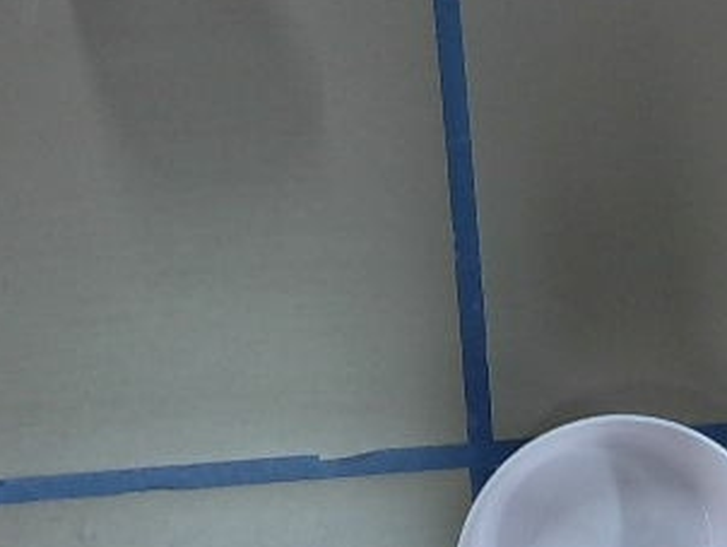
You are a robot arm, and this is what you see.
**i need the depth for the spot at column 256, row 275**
44.1 centimeters

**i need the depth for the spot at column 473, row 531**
41.0 centimeters

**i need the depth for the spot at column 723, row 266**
42.7 centimeters

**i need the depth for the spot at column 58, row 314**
44.7 centimeters

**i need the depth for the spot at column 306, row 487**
43.9 centimeters

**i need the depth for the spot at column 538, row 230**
43.3 centimeters

